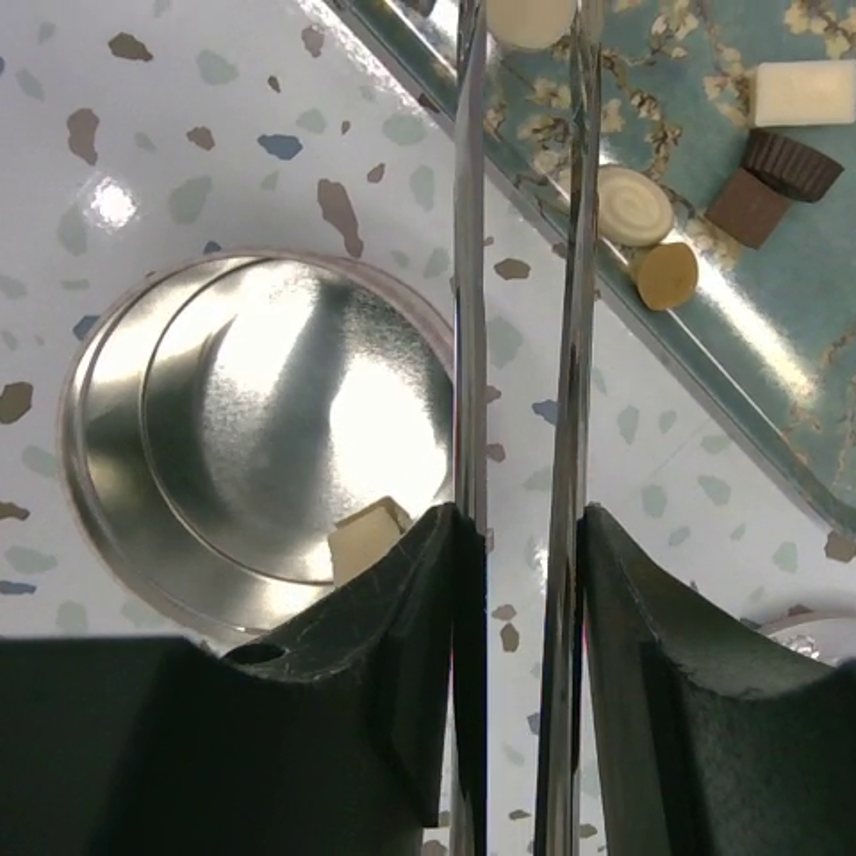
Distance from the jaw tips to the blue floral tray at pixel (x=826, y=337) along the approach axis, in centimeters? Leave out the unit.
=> 13
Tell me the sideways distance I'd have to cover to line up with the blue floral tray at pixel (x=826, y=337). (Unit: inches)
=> 5 right
